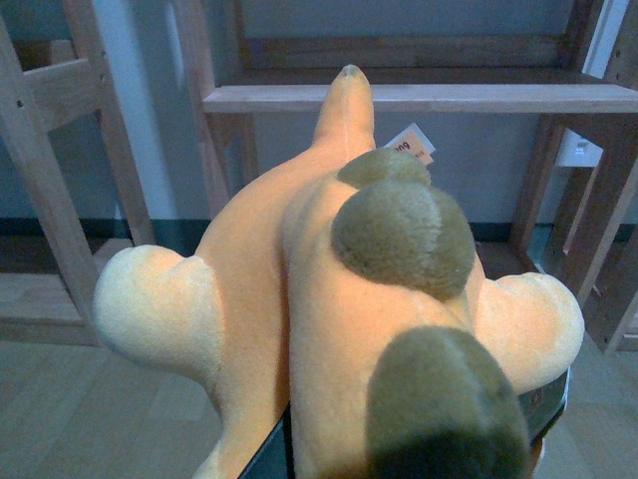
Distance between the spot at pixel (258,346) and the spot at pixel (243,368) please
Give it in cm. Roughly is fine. About 1 cm
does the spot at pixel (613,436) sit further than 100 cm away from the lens No
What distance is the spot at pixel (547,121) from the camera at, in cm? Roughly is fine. About 83 cm
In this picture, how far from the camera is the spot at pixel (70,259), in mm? About 702 mm
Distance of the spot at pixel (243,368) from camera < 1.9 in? No
